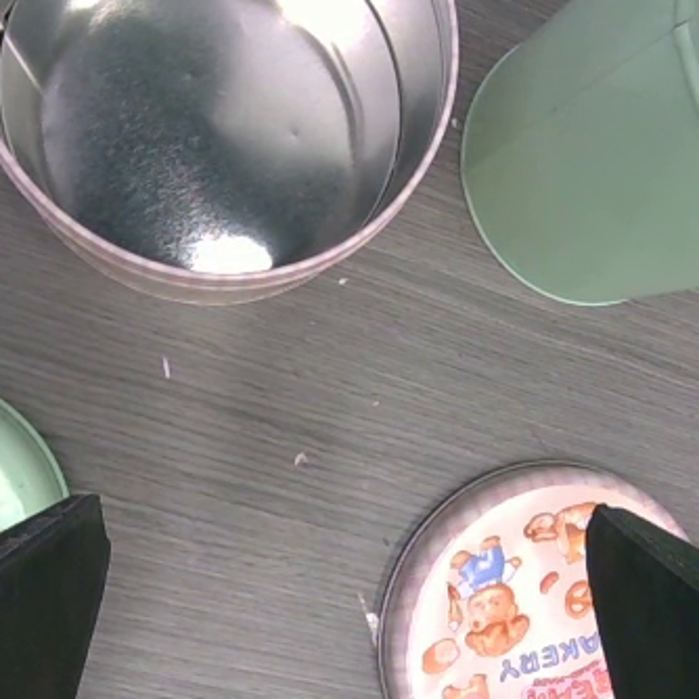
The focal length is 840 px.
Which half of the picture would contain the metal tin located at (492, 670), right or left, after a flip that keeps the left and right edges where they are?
Right.

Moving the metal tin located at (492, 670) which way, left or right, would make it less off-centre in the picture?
Left.

